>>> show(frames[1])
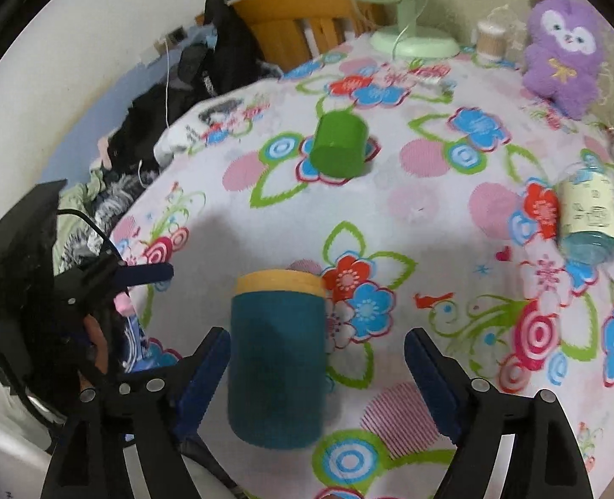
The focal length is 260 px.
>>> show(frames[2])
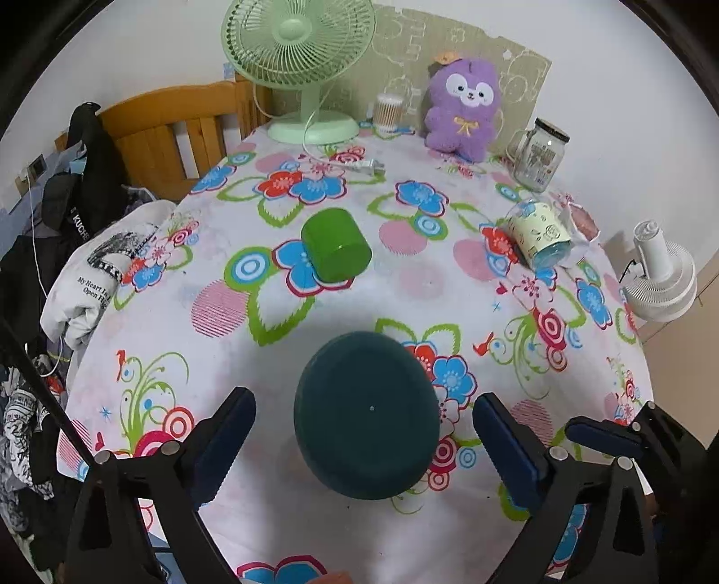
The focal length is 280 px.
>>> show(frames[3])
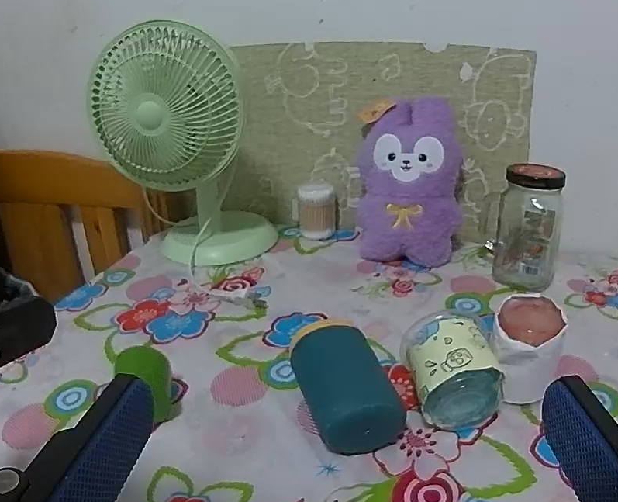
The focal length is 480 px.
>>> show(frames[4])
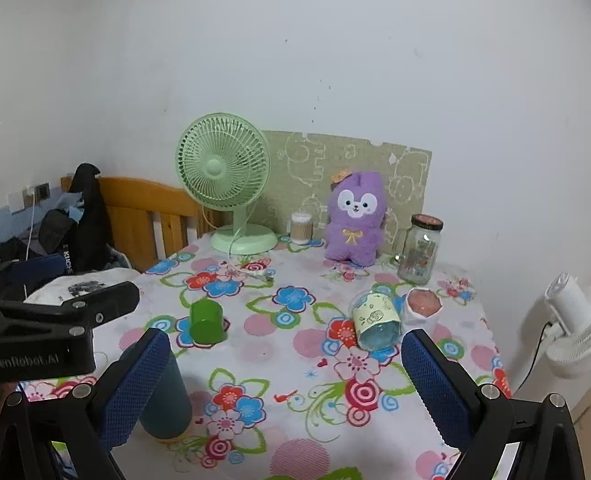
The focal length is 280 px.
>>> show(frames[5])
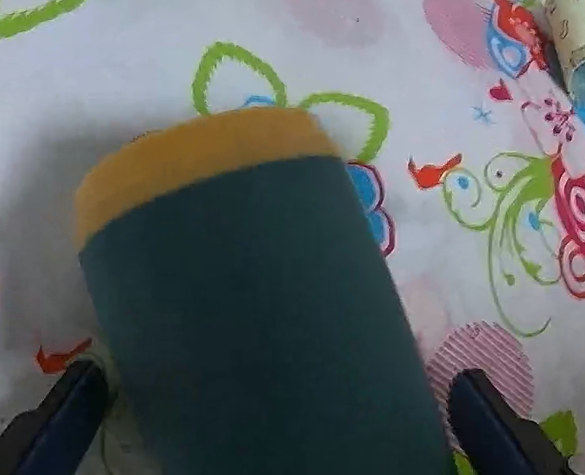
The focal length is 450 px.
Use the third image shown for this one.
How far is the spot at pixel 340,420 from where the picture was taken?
I'd say 30.8 cm.
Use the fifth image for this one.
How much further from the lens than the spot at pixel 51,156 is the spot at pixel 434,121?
The spot at pixel 434,121 is 5.4 cm farther back.
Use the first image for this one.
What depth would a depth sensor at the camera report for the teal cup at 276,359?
Somewhere near 13.5 cm.
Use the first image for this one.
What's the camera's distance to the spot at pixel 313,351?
Maybe 14.3 cm.
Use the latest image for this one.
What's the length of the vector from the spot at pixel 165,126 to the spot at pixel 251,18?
About 6.5 cm.
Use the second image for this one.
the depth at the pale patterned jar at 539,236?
About 25.7 cm from the camera.
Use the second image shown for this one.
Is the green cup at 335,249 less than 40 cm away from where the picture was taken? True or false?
true
